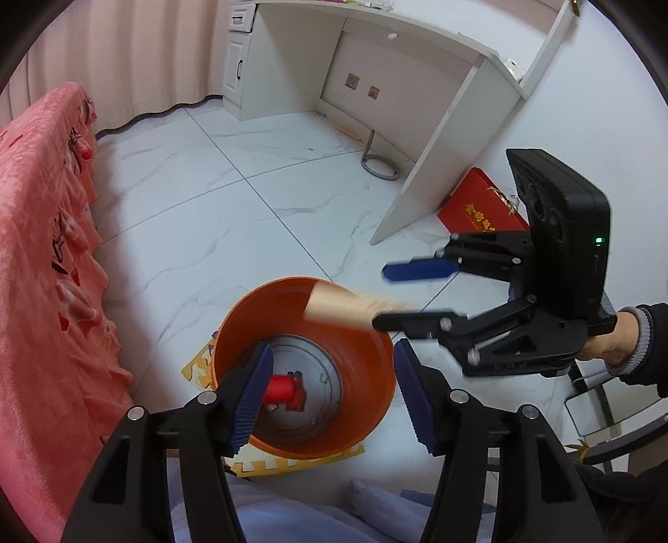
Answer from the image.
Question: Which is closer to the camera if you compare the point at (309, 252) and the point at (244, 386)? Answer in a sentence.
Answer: Of the point at (309, 252) and the point at (244, 386), the one in front from the camera's view is the point at (244, 386).

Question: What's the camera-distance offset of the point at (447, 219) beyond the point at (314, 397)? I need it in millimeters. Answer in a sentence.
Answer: Relative to the camera, the point at (447, 219) is deeper than the point at (314, 397) by 537 mm.

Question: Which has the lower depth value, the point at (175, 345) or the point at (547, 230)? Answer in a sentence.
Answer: The point at (175, 345) and the point at (547, 230) differ in depth, and the closer of them is the point at (547, 230).

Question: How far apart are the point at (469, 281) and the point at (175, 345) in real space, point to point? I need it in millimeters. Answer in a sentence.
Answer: A straight line from the point at (469, 281) to the point at (175, 345) would be 1052 mm long.

